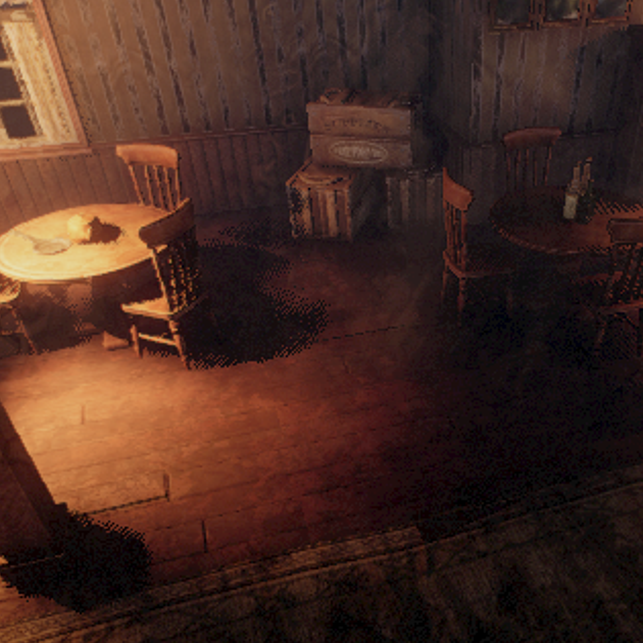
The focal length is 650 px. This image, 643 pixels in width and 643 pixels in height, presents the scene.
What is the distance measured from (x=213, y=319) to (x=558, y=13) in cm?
443

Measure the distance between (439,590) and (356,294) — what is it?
3.45 m

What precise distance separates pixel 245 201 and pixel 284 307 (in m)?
2.46

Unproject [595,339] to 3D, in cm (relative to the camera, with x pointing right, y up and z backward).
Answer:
(214, -14, -489)

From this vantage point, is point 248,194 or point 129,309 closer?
point 129,309

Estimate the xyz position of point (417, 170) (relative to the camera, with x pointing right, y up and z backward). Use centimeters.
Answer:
(106, 155, -722)

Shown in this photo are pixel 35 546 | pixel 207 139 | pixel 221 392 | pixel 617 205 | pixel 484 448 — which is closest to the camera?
pixel 35 546

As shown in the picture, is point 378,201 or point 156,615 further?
point 378,201

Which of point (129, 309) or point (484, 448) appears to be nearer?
point (484, 448)

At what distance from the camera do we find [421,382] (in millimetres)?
5040

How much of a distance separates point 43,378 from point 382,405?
271 centimetres

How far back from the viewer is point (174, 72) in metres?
7.58

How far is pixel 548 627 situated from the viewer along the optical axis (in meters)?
3.03

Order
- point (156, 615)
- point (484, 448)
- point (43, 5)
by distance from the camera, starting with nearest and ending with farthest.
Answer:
point (156, 615) → point (484, 448) → point (43, 5)

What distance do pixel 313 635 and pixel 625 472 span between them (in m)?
2.26

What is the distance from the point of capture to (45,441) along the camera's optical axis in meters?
4.88

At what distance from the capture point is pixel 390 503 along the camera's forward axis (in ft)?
13.1

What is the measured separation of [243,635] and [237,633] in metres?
0.04

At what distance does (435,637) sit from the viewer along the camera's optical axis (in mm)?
3078

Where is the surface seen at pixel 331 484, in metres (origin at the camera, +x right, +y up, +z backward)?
(0.07, -1.07, -4.18)

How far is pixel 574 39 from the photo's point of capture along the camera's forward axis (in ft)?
22.2

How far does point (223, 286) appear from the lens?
21.9ft

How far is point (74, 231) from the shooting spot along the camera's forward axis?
561cm
